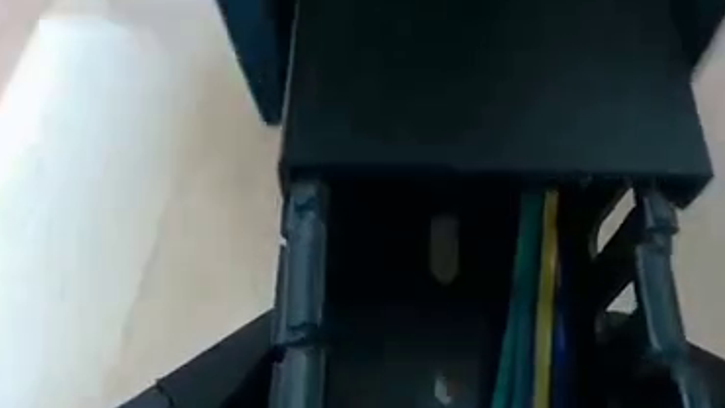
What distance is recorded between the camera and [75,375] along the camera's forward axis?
125 mm

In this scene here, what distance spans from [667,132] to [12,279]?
12.7 cm

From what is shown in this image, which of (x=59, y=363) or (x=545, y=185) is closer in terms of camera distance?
(x=545, y=185)

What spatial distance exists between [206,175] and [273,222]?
2.0cm

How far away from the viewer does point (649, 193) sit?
0.080m

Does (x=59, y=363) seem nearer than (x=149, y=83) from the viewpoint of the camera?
Yes

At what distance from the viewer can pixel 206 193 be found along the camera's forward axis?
14.5cm

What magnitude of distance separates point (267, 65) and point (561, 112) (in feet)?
0.158

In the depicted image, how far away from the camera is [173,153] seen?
0.490ft

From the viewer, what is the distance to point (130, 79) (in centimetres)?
15.9

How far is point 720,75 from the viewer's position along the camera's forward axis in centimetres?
16.2

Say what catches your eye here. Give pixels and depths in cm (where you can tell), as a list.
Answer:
- cables [518, 371]
- black channel [486, 42]: 8.8 cm

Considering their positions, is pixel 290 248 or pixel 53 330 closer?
pixel 290 248

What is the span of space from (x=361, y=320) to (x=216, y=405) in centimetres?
2.7

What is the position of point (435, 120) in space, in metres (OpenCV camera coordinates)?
(0.010, -0.011, 0.083)

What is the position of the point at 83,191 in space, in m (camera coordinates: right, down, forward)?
(-0.062, -0.003, 0.144)

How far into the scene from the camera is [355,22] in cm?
9.1

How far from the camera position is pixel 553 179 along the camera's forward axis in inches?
3.17
